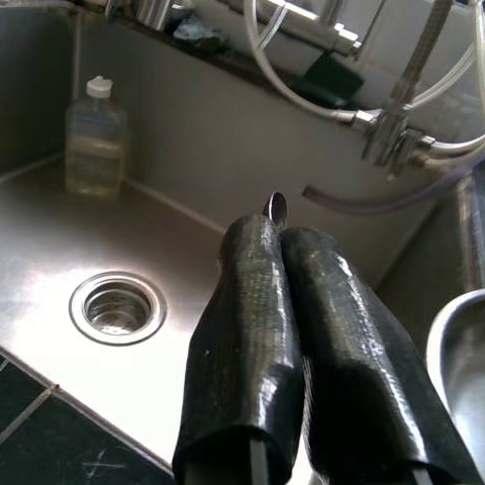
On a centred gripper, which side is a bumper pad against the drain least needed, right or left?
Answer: Right
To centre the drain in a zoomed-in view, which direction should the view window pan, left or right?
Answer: Left
